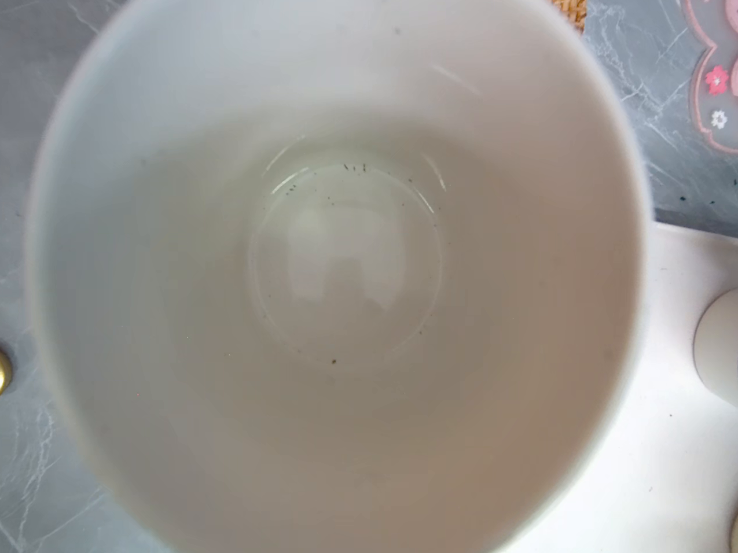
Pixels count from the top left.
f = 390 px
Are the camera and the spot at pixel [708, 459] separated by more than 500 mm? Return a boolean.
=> False
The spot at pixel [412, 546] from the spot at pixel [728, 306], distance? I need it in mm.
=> 257 mm
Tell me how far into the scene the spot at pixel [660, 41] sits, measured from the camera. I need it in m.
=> 0.221 m
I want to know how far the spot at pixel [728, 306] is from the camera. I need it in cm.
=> 22.4 cm
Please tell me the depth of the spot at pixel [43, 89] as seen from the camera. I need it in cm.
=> 19.9 cm
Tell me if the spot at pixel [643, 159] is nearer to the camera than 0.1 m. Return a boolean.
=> False
